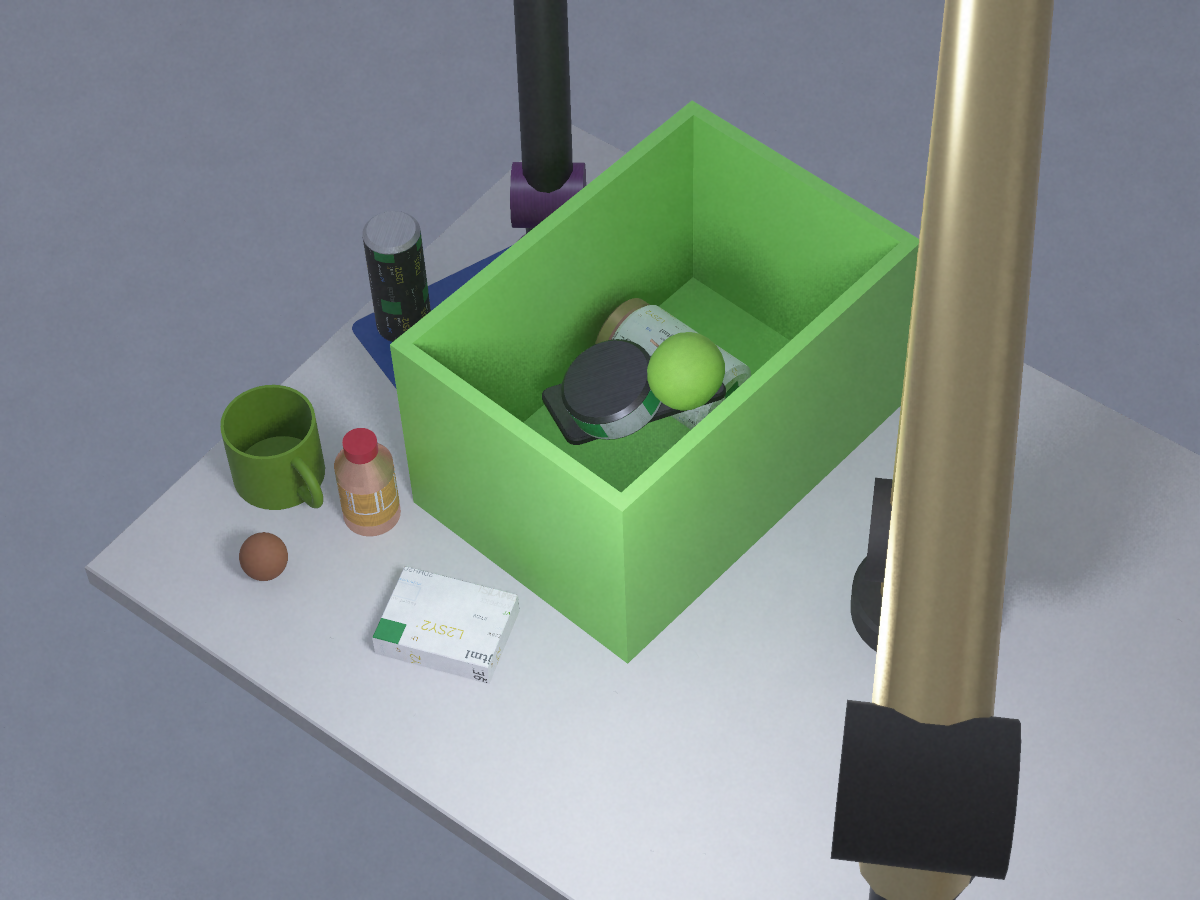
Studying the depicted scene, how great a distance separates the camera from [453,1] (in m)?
3.58

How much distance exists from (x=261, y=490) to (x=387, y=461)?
129 mm

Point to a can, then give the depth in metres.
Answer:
[610, 390], 2.066 metres

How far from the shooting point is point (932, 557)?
4.406 ft

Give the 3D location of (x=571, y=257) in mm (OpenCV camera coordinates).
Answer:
(-25, -169, 2134)

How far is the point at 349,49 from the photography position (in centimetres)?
352.1

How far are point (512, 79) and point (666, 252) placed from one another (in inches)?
49.99

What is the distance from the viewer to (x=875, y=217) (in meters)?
2.08

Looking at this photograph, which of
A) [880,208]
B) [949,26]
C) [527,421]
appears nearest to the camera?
[949,26]

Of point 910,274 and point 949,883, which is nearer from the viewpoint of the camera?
point 949,883

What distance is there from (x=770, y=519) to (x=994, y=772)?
34.20 inches

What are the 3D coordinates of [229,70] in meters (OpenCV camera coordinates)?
(-0.535, -0.548, 3.501)

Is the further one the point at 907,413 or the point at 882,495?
the point at 882,495

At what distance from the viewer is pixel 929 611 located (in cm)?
133.0

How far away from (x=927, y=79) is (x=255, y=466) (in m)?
1.62

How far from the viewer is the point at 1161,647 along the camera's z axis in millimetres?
2066

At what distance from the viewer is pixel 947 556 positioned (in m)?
1.34

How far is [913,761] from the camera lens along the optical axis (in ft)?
4.22
